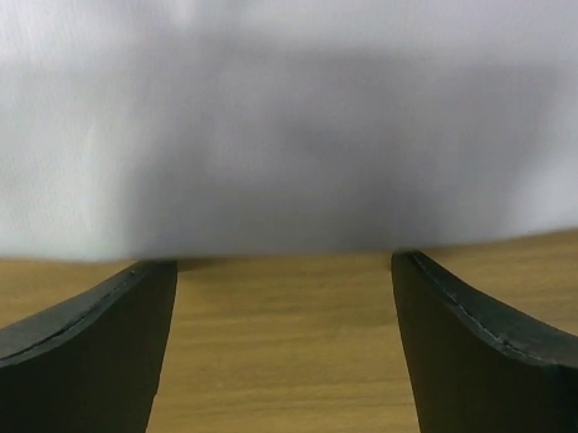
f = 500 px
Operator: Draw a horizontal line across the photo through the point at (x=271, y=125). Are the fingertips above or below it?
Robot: Below.
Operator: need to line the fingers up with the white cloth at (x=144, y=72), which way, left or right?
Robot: Left.
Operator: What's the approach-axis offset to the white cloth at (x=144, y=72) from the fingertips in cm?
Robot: 1.5 cm.
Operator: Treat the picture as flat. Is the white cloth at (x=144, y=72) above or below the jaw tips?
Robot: Above.
